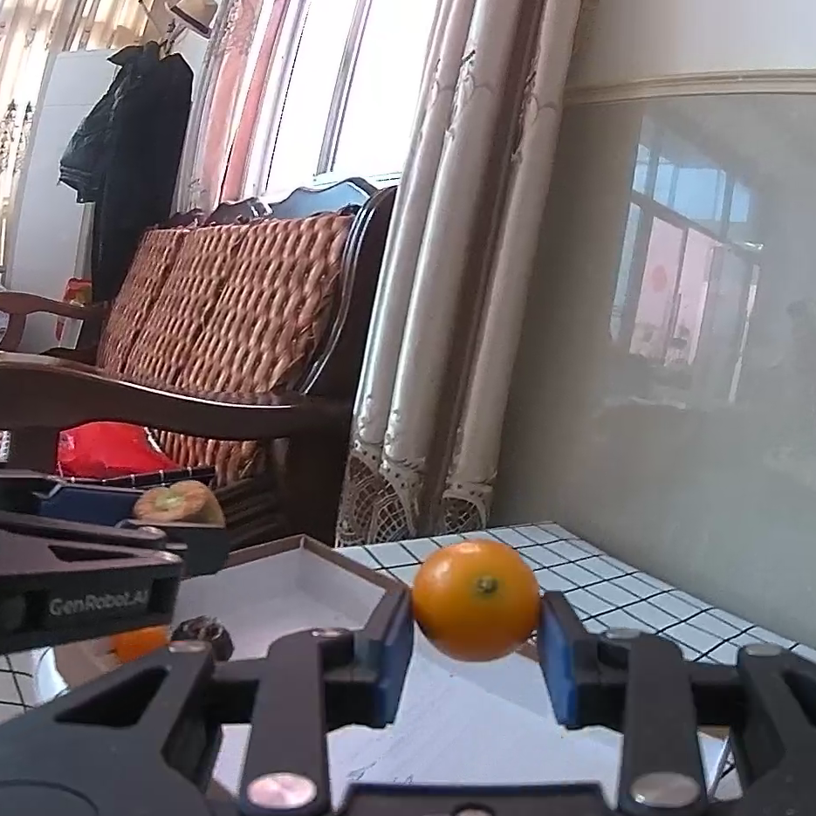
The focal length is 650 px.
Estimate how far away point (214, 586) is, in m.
0.407
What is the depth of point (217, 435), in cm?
77.5
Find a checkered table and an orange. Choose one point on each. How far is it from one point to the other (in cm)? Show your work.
Checkered table: at (632, 584), depth ≈ 63.3 cm
Orange: at (476, 601), depth ≈ 13.3 cm
Offset in the image plane ≈ 18.7 cm
Depth offset = 63.3 − 13.3 = 50.0 cm
Straight-line distance = √(offset in the image plane² + depth offset²) = √(18.7² + 50.0²) = 53.4 cm
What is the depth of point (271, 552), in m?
0.452
